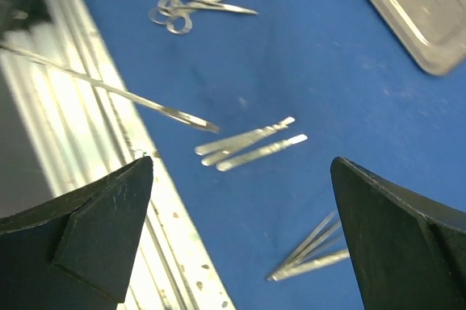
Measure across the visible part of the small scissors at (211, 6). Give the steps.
Real size ~ 13.1 cm
Edges: (159, 2), (255, 11)
Apparent size = sqrt((255 - 159)**2 + (11 - 2)**2) = 96 px
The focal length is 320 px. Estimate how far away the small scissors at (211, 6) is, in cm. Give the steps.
Depth = focal length * real size / apparent size = 320 * 13.1 / 96 = 43.7 cm
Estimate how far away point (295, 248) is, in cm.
43.0
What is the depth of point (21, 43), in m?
0.405
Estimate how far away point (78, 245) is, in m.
0.083
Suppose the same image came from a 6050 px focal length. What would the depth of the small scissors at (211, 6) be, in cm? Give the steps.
Depth = focal length * real size / apparent size = 6050 * 13.1 / 96 = 825.6 cm
